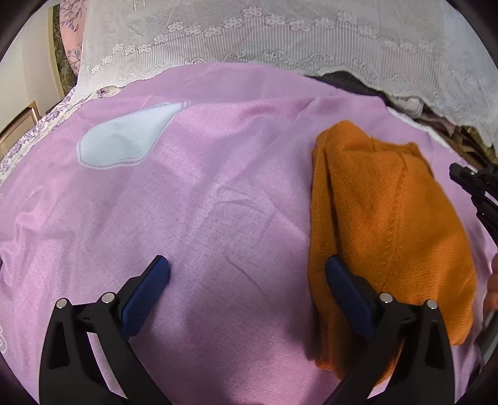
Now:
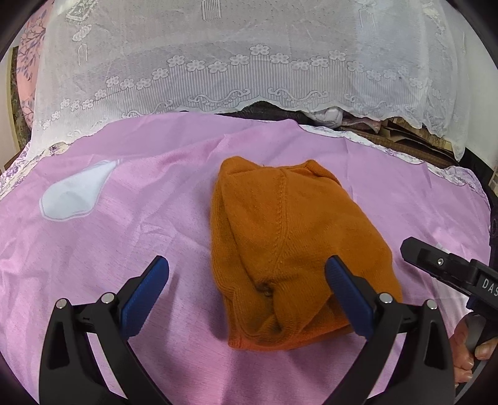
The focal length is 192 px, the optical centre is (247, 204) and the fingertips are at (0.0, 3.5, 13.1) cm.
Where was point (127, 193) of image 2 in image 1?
[196, 142]
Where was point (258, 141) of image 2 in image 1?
[347, 112]
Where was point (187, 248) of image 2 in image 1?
[287, 234]
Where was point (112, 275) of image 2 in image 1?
[169, 255]
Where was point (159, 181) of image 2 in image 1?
[241, 133]
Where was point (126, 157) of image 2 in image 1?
[194, 100]
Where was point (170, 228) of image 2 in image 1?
[263, 201]
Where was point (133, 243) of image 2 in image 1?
[203, 212]
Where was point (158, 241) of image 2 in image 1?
[247, 217]
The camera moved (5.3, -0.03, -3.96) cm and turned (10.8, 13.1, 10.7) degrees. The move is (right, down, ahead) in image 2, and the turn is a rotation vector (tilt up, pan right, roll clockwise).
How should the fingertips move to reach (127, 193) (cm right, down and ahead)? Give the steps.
In image 1: (196, 142)
Lens distortion: too large to triangulate
Depth ≈ 20.1 cm
Right of the camera ≈ -14.6 cm
Down from the camera ≈ -1.4 cm
From the fingertips = (right, down, depth) − fingertips = (-14.6, -1.4, 20.1) − (0.0, 3.5, 13.1) = (-14.6, -4.9, 7.0) cm
Between the fingers? no
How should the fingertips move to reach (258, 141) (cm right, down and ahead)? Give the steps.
In image 1: (347, 112)
Lens distortion: too large to triangulate
Depth ≈ 33.6 cm
Right of the camera ≈ 2.0 cm
Down from the camera ≈ -11.5 cm
From the fingertips = (right, down, depth) − fingertips = (2.0, -11.5, 33.6) − (0.0, 3.5, 13.1) = (2.0, -15.0, 20.5) cm
Between the fingers? no
